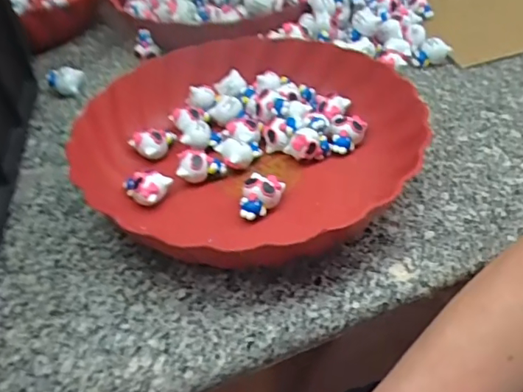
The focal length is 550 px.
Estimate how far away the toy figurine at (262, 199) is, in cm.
37.0
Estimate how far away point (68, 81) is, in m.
0.504
